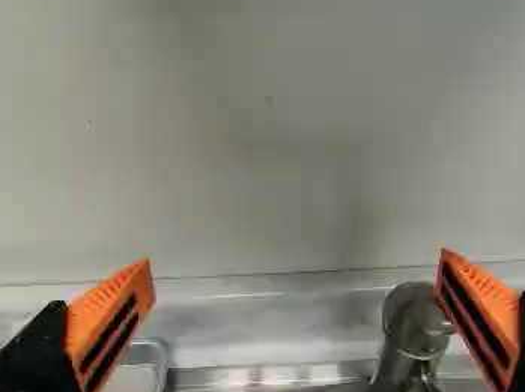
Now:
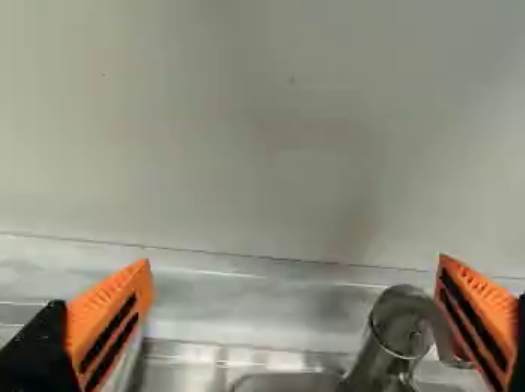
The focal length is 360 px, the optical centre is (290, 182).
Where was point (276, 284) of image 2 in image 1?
[290, 299]
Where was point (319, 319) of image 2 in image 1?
[340, 327]
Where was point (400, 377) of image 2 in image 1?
[423, 379]
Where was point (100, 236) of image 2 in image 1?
hidden
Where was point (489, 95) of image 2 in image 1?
[467, 83]
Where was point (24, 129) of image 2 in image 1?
[25, 185]
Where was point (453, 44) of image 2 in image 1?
[421, 40]
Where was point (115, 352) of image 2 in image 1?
on the gripper
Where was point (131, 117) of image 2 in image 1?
[123, 159]
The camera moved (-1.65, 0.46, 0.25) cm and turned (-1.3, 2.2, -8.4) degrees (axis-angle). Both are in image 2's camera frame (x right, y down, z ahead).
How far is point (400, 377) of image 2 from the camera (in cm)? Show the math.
Match in image 1: (423, 379)
Lens distortion: small
Without the rotation = (423, 379) rotated by (1.3, -2.2, 8.4) degrees = (377, 382)
Parallax in x = 377 - 400 = -23 px
Pixels from centre = 377 - 290 = 87 px
Depth = (focal length · move right - pixels from centre · move ahead) / parallax = (360 · (-1.65) - 87 · 0.25) / (-23) = (-594 - 21.75) / (-23) = -615.75 / (-23) = 26.8 cm
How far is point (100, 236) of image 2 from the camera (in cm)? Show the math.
Match in image 1: hidden, so can't triangulate
Estimated depth ≈ 37.2 cm
